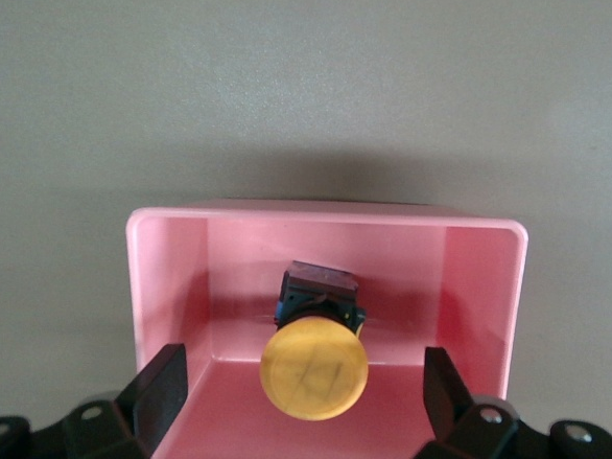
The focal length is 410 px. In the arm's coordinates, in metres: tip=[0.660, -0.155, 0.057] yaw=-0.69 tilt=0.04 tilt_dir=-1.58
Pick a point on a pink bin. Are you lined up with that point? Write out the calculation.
Pink bin: at (439, 273)
Spot straight below the gripper: (309, 356)
Offset right in the image: about 0.070 m
Offset up in the image: about 0.015 m
Image right, in the arm's axes = (cos(yaw), sin(yaw)) = (cos(-0.69), sin(-0.69)) = (0.771, -0.637)
Image up, in the arm's axes = (-sin(yaw), cos(yaw)) = (0.637, 0.771)
Move = offset right * image right + offset up * image up = 0.070 * (0.771, -0.637) + 0.015 * (0.637, 0.771) = (0.064, -0.033) m
Goal = tip + move = (0.660, -0.155) + (0.064, -0.033) = (0.724, -0.188) m
Length of the move = sqrt(0.064^2 + (-0.033)^2) = 0.072 m
Lined up (within 0.02 m)? 0.072 >= 0.02, so no
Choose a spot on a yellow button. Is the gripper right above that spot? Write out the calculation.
Yellow button: at (313, 362)
Spot straight below the gripper: (309, 356)
Offset right in the image: about 0.003 m
Offset up in the image: about 0.009 m
Image right, in the arm's axes = (cos(yaw), sin(yaw)) = (cos(-0.69), sin(-0.69)) = (0.771, -0.637)
Image up, in the arm's axes = (-sin(yaw), cos(yaw)) = (0.637, 0.771)
Move = offset right * image right + offset up * image up = 0.003 * (0.771, -0.637) + 0.009 * (0.637, 0.771) = (0.008, 0.005) m
Goal = tip + move = (0.660, -0.155) + (0.008, 0.005) = (0.668, -0.150) m
Length of the move = sqrt(0.008^2 + 0.005^2) = 0.009 m
Lined up (within 0.02 m)? 0.009 < 0.02, so yes
